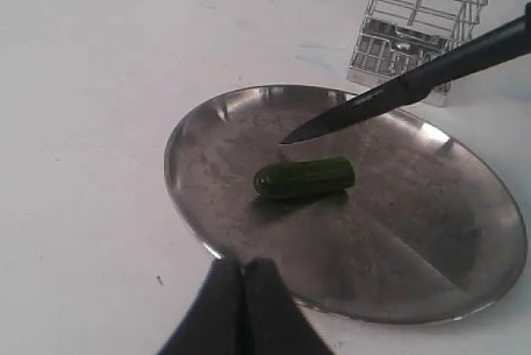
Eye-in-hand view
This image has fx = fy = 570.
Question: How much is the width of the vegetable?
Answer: 2.4cm

